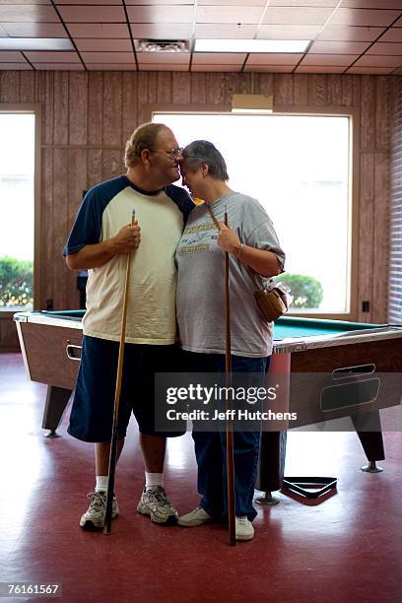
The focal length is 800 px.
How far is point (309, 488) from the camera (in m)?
3.502
